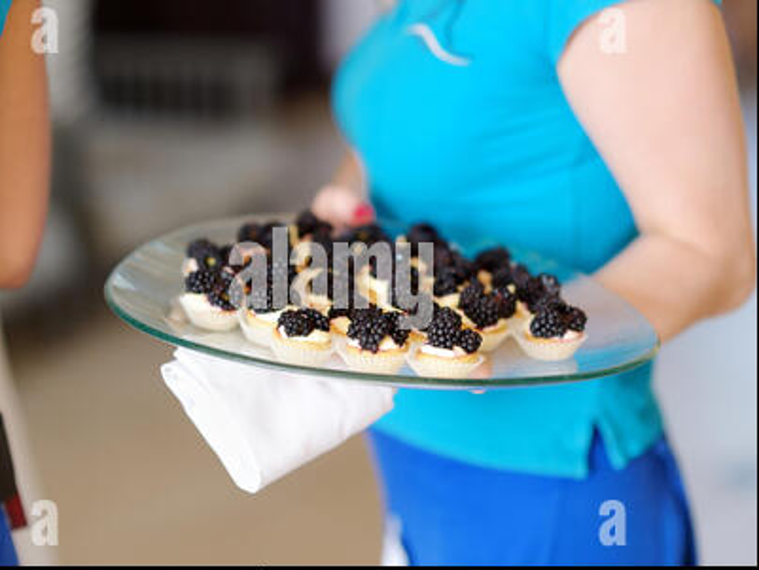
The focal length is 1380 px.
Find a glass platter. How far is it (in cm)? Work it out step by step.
Location: (502, 366)
Endpoints: (105, 290), (653, 351)
Size in the image = sqrt((653 - 105)^2 + (351 - 290)^2) = 551 px
True size: about 42.2 cm
Distance = focal length * true size / size in the image = 1380 * 42.2 / 551 = 105.7 cm
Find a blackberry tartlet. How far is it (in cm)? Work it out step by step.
Location: (447, 347)
Endpoints: (434, 375), (460, 317)
Size in the image = sqrt((460 - 434)^2 + (375 - 317)^2) = 64 px
True size: about 4.9 cm
Distance = focal length * true size / size in the image = 1380 * 4.9 / 64 = 105.7 cm
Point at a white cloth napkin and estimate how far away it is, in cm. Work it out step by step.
Location: (269, 413)
Endpoints: (171, 391), (390, 409)
Size in the image = sqrt((390 - 171)^2 + (409 - 391)^2) = 220 px
True size: about 15.6 cm
Distance = focal length * true size / size in the image = 1380 * 15.6 / 220 = 97.9 cm
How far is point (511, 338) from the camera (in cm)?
113.6
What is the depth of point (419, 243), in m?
1.232
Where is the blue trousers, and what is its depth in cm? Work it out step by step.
Location: (536, 510)
Endpoints: (385, 498), (688, 521)
Size in the image = sqrt((688 - 385)^2 + (521 - 498)^2) = 304 px
True size: about 27.2 cm
Distance = focal length * true size / size in the image = 1380 * 27.2 / 304 = 123.5 cm
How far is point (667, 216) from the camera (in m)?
1.064
